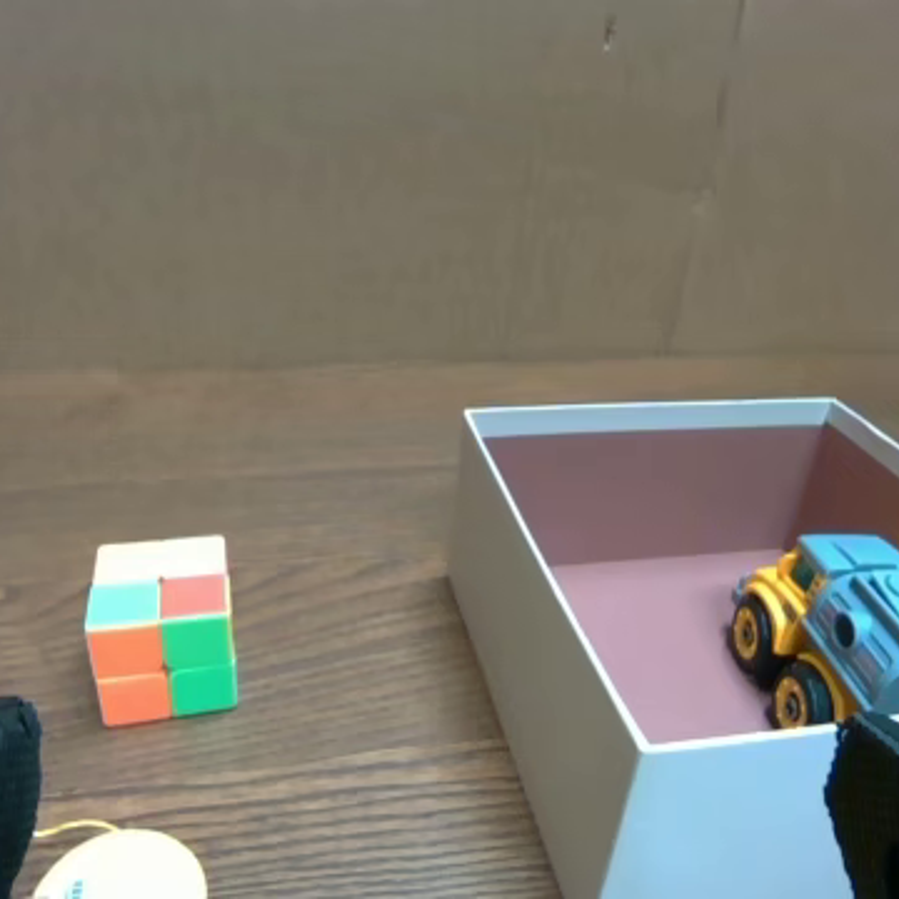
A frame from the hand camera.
Question: Looking at this frame, how far are the fingertips from the cube @ column 156, row 628? Measure in centimeters.
Answer: 21.5

Question: Which way to the box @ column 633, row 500 from the tool tip, left or right?
Answer: right

Question: How far must the end effector move forward until its tips are level with the box? Measure in centimeters.
Answer: 28.1

